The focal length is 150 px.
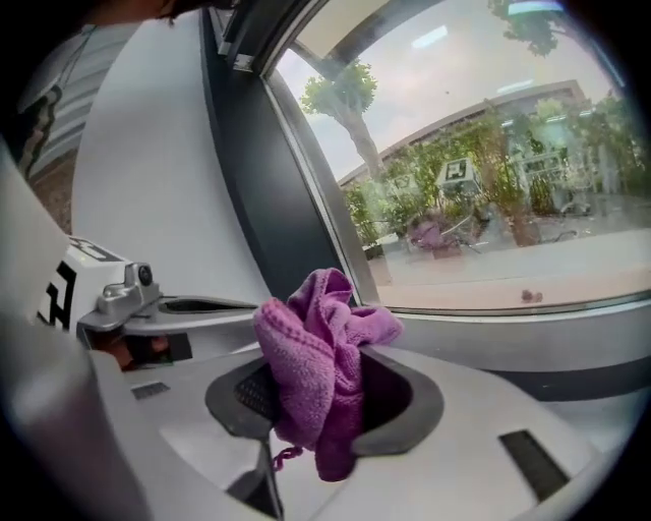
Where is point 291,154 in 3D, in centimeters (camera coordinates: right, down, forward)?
(-5.8, -18.9, 22.6)

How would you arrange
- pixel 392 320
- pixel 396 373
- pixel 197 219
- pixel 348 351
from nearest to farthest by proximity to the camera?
pixel 396 373 < pixel 348 351 < pixel 392 320 < pixel 197 219

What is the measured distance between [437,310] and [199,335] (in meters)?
0.252

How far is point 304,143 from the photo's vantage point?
235 mm

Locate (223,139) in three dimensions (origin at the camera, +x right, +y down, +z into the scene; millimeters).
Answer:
(-162, -198, 176)

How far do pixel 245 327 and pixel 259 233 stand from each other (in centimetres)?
13.4

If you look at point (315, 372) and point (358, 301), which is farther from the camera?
point (358, 301)

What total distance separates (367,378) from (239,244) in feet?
0.736

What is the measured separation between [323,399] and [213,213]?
0.253 metres

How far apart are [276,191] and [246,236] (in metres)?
0.079

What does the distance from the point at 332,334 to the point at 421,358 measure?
0.166ft

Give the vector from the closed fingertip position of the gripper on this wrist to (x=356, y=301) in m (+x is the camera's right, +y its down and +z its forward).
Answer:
(0.064, 0.016, 0.169)

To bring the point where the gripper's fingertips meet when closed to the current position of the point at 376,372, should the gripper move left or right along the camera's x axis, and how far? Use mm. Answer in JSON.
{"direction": "right", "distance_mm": 34}

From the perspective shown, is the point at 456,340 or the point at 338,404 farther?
the point at 456,340

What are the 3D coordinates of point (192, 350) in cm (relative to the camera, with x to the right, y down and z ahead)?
(-8.7, 5.6, 7.4)

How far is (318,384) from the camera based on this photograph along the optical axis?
0.064 metres

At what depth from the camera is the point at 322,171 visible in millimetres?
246

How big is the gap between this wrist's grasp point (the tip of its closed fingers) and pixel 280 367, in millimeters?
42

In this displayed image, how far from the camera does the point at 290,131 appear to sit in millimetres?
223

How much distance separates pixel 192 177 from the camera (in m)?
0.173

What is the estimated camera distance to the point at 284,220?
21.3cm

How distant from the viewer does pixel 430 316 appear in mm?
175

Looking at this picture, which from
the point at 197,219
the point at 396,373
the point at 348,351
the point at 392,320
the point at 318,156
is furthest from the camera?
the point at 318,156

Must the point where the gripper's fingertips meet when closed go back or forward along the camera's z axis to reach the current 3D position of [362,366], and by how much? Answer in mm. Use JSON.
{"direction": "back", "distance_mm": 26}

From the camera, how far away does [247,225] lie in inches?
7.67

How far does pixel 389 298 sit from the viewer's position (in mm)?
246

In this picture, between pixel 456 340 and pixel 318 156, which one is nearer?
pixel 456 340
